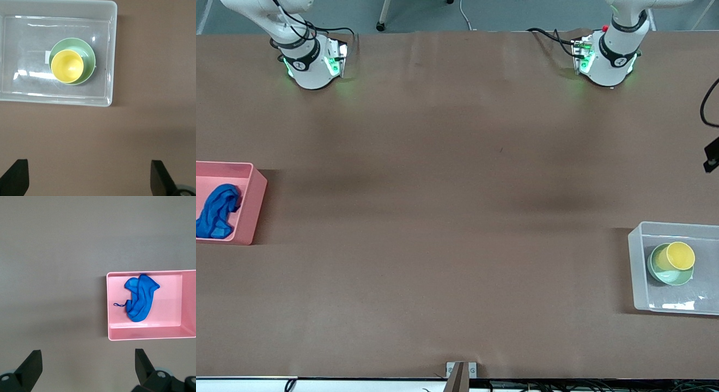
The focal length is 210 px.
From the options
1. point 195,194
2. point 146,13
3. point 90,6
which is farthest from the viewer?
point 146,13

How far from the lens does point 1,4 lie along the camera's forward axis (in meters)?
0.499

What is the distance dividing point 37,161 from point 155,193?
509 millimetres

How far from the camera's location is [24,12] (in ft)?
1.772

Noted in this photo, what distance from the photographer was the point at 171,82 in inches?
22.24

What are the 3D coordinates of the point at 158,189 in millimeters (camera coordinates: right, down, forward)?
(38, 57, 130)

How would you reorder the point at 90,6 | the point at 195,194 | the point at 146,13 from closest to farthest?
the point at 195,194 < the point at 90,6 < the point at 146,13

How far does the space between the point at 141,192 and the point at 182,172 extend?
0.129 metres

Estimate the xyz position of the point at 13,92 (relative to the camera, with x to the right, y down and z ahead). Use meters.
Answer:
(-0.235, -0.015, 0.581)

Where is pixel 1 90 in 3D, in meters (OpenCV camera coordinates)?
(-0.268, -0.021, 0.580)

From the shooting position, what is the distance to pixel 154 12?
1.826 ft

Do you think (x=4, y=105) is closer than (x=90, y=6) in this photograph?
No

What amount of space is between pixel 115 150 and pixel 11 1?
45.5cm

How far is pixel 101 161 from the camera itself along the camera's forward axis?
0.581 metres

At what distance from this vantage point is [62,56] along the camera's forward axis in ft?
1.634

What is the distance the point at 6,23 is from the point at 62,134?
0.342 metres

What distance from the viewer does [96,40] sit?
22.30 inches

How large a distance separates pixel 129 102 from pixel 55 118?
0.691ft

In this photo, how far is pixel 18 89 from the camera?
1.904 ft

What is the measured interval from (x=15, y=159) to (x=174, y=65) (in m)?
0.511

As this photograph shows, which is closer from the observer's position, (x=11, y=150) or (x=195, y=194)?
(x=195, y=194)

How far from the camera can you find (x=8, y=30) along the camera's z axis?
57.1cm
